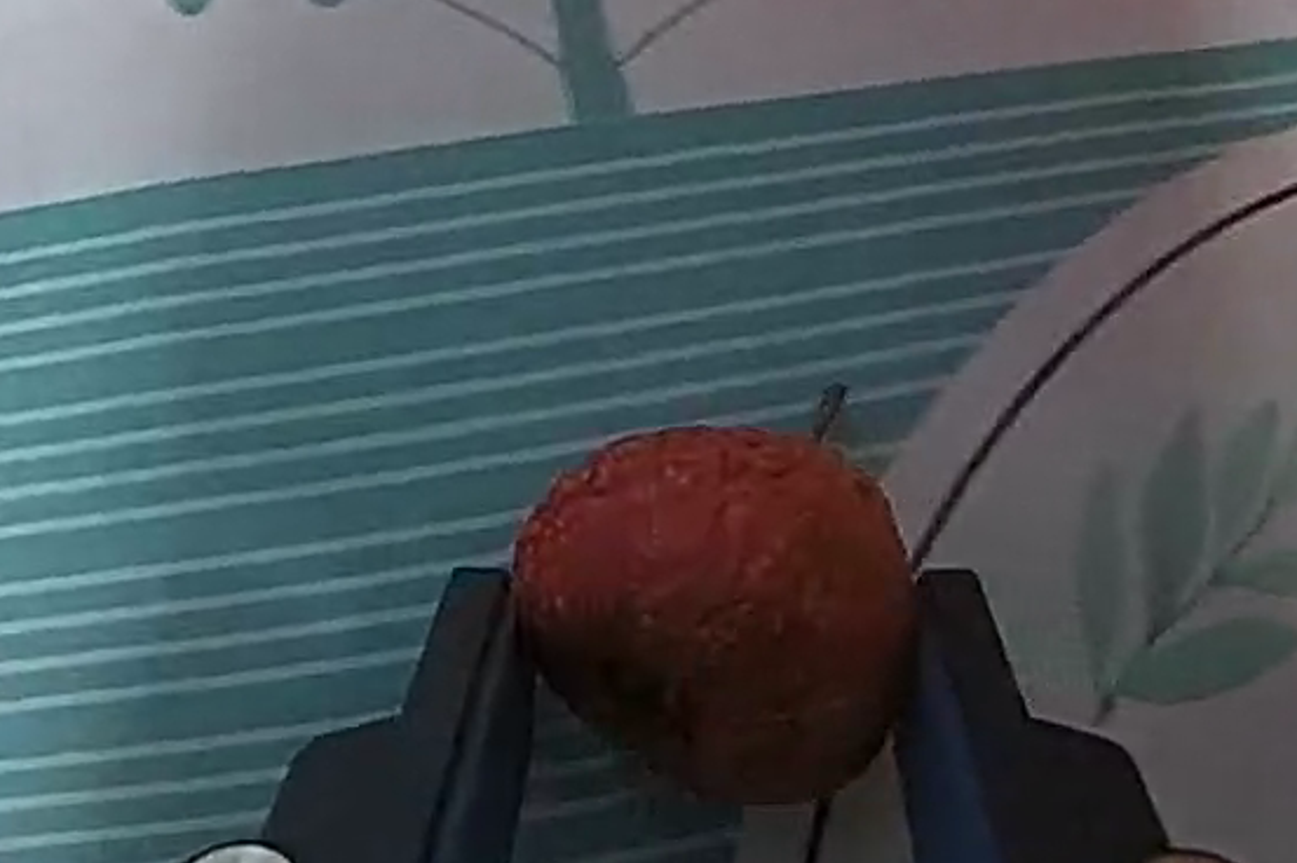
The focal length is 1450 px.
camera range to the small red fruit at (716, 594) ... 4.2 in
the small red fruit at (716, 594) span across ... 1.2 in
